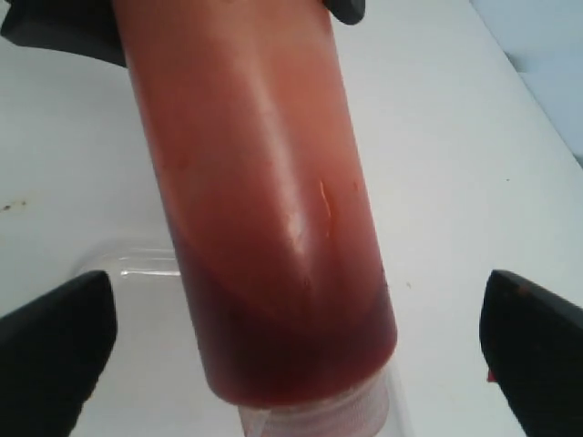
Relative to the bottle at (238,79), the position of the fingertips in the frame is lower.
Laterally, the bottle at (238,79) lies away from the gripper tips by 1.6 centimeters left.
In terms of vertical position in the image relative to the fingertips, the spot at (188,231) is further up.
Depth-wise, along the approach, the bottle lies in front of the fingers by 2.9 centimeters.
